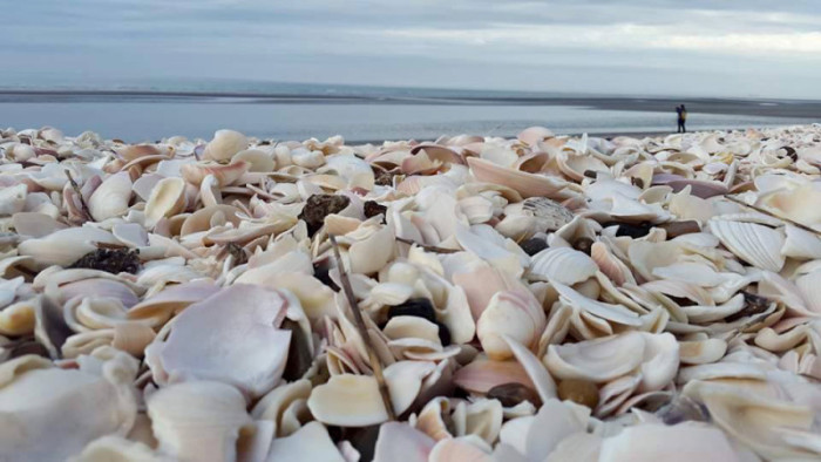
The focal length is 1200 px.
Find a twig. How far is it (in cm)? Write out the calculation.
Location: (364, 331)
Edges: (328, 235), (394, 418)
Size in the image = √((394 - 328)² + (418 - 235)²) = 195 px
Physical size ≈ 6.8 cm
Depth = focal length · physical size / size in the image = 1200 · 6.8 / 195 = 41.8 cm
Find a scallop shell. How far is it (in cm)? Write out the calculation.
Location: (596, 358)
Edges: (547, 365), (644, 350)
Size in the image = √((644 - 547)² + (365 - 350)²) = 98 px
Physical size ≈ 3.6 cm
Depth = focal length · physical size / size in the image = 1200 · 3.6 / 98 = 44.1 cm
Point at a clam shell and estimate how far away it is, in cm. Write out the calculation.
Location: (517, 179)
Edges: (468, 164), (565, 195)
Size in the image = √((565 - 468)² + (195 - 164)²) = 102 px
Physical size ≈ 5.3 cm
Depth = focal length · physical size / size in the image = 1200 · 5.3 / 102 = 62.4 cm
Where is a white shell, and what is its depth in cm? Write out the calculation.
Location: (348, 401)
Edges: (309, 400), (384, 405)
Size in the image = √((384 - 309)² + (405 - 400)²) = 75 px
Physical size ≈ 2.5 cm
Depth = focal length · physical size / size in the image = 1200 · 2.5 / 75 = 40.0 cm
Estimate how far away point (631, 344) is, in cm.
44.3
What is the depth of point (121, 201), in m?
0.68
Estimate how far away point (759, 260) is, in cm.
56.2
